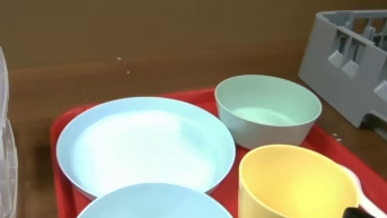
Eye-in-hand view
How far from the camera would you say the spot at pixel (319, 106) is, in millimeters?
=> 413 millimeters
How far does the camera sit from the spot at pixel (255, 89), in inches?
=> 18.8 inches
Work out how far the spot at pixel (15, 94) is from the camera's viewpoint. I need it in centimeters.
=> 49.3 centimeters
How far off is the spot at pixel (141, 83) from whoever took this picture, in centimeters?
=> 54.4 centimeters
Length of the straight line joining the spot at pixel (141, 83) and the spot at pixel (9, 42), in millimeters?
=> 218 millimeters
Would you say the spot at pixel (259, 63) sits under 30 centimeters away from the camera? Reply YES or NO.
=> NO
